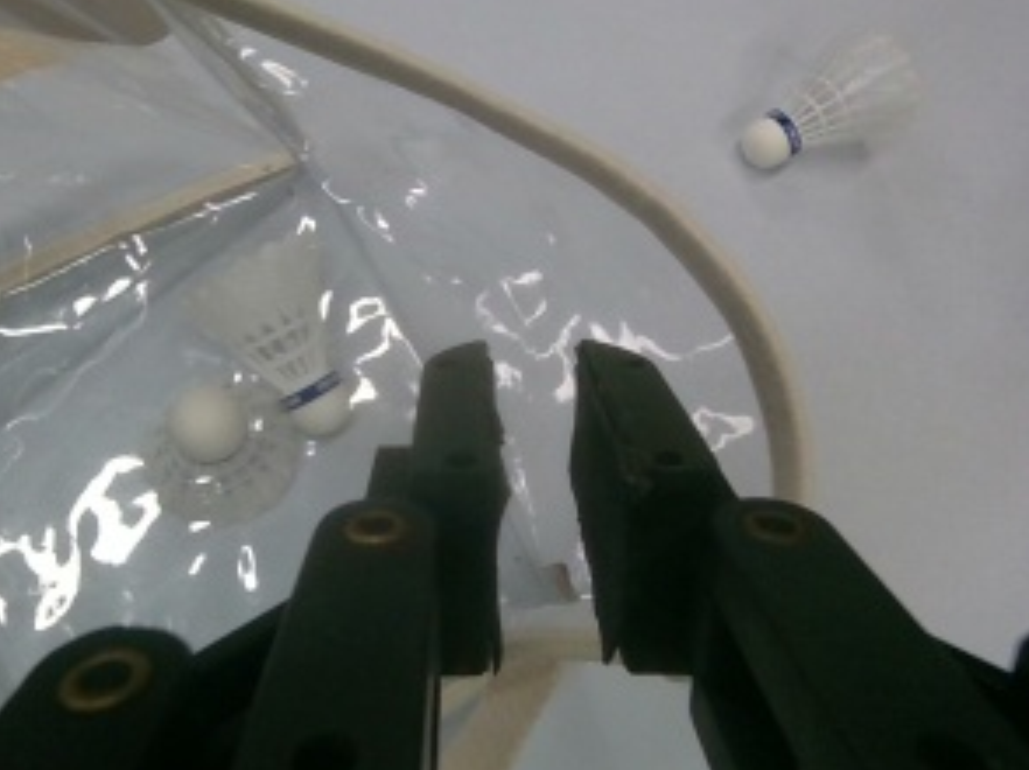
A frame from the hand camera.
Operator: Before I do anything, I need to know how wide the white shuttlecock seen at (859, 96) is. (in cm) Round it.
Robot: Somewhere near 4cm.
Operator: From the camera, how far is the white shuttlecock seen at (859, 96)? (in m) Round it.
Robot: Roughly 0.38m.
